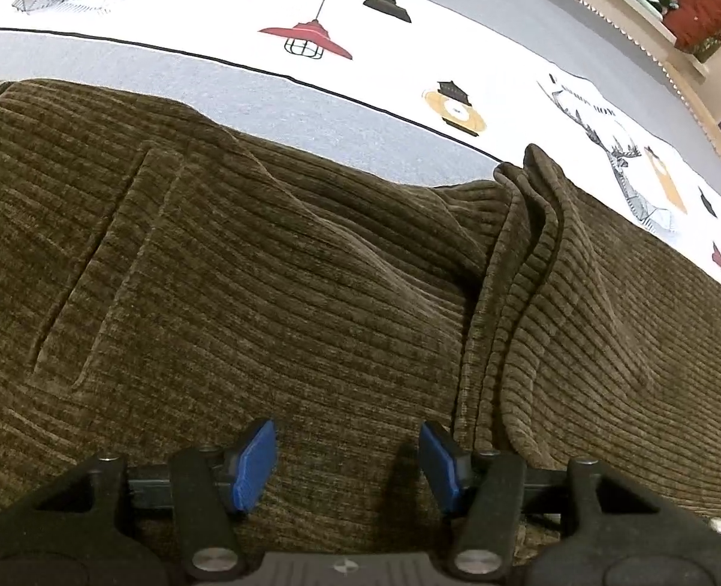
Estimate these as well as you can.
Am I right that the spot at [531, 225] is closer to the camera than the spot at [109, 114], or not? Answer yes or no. No.
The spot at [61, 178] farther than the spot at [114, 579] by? 0.092 metres.
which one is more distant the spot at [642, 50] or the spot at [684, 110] The spot at [642, 50].
